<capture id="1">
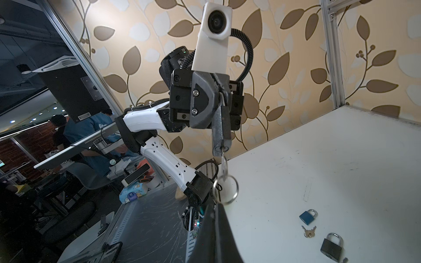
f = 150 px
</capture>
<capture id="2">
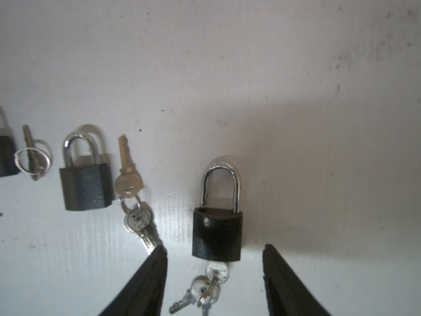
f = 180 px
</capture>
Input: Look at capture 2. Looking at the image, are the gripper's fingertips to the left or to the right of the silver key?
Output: right
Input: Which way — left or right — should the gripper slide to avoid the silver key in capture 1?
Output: left
